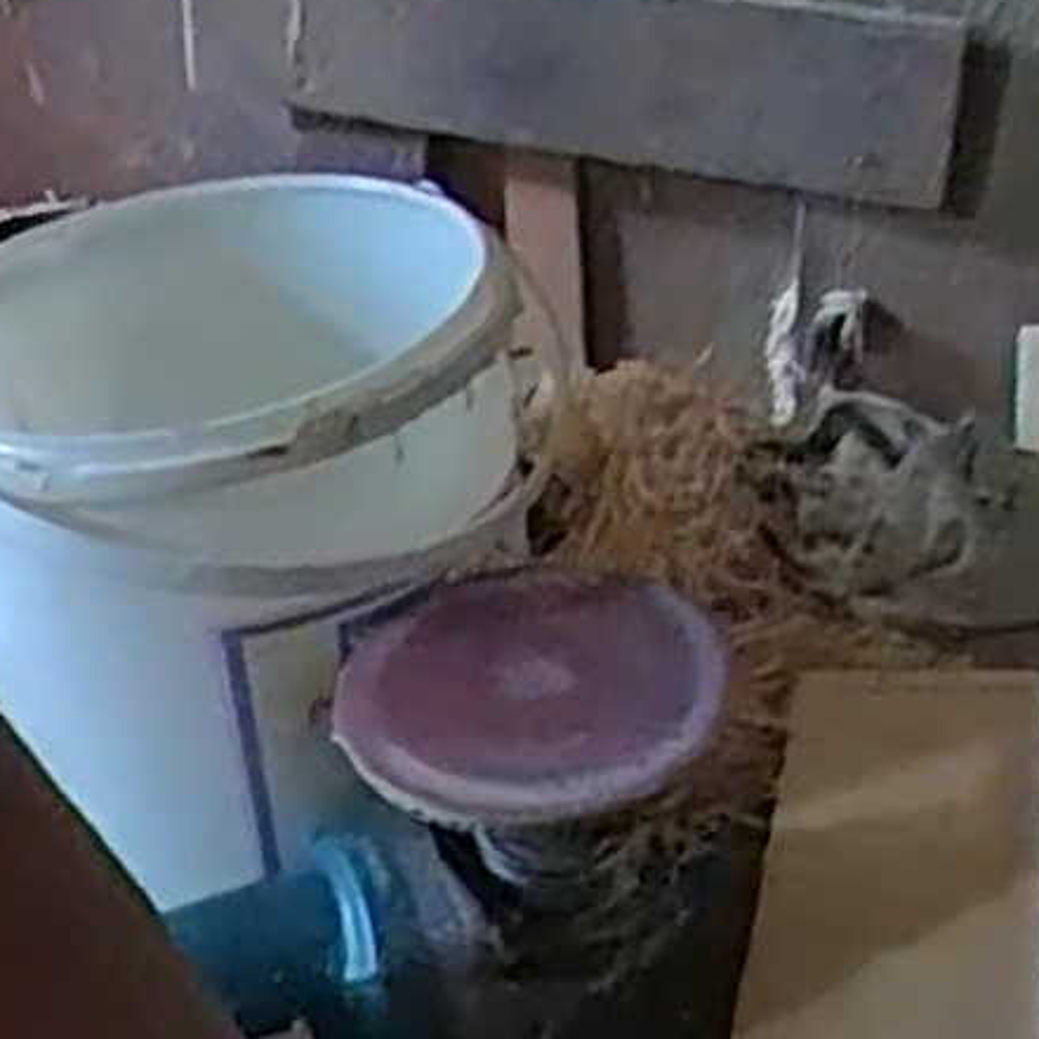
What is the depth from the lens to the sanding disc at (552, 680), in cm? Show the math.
Opposite edges: (330, 698), (724, 695)
Real size parallel to the image plane ≈ 9.7 cm
Size in the image = √((724 - 330)² + (698 - 695)²) = 394 px
Focal length ≈ 1810 px
Depth = focal length × real size / size in the image = 1810 × 9.7 / 394 = 44.6 cm
